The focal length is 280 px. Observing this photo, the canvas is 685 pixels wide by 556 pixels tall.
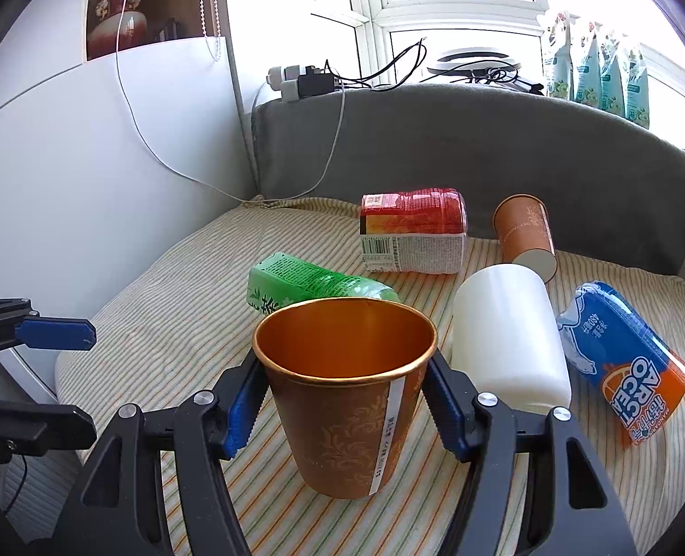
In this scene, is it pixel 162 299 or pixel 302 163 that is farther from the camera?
pixel 302 163

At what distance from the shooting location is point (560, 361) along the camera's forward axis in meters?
0.100

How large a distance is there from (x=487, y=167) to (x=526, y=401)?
0.309 m

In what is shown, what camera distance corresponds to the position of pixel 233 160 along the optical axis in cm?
50.8

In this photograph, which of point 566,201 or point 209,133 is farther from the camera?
point 209,133

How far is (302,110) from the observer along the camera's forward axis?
0.400 m

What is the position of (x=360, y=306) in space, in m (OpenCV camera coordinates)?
(0.008, 0.013, 0.128)

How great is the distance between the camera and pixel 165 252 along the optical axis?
389 millimetres

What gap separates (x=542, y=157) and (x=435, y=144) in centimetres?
14.8

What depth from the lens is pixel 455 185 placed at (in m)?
0.338

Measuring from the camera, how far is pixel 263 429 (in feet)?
0.515

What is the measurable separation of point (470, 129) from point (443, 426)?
1.130ft

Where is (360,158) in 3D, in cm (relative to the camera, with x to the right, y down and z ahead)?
(2.7, -18.1, 38.8)

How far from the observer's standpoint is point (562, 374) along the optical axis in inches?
3.73

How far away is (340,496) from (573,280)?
0.976 ft

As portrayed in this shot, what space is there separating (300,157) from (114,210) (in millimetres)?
337

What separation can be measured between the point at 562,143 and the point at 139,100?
24.76 inches

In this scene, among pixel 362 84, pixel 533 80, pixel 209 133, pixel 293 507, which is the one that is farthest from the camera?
pixel 209 133

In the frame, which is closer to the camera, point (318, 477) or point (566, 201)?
point (318, 477)

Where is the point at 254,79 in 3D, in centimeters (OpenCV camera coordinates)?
(-19.2, -43.2, 46.4)

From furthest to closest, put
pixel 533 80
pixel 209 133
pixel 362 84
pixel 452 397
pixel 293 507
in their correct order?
pixel 209 133, pixel 362 84, pixel 533 80, pixel 293 507, pixel 452 397

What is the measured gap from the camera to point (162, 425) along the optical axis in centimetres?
6.3

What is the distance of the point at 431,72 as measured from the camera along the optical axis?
48.3cm
